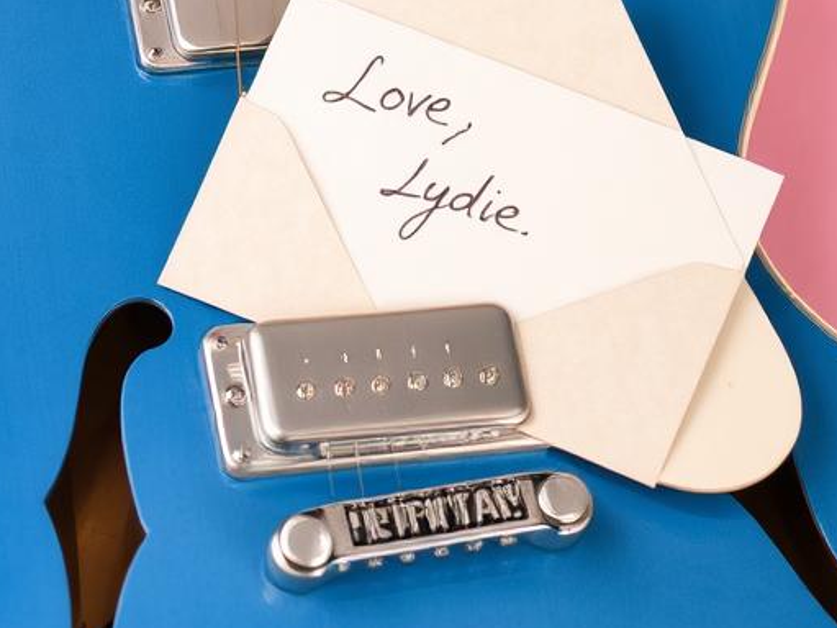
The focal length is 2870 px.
Prompt: The white note card seen at (490, 171) — how long is it?
[a] 14.1 centimeters [b] 81.1 centimeters [c] 45.2 centimeters [d] 25.2 centimeters
Response: [a]

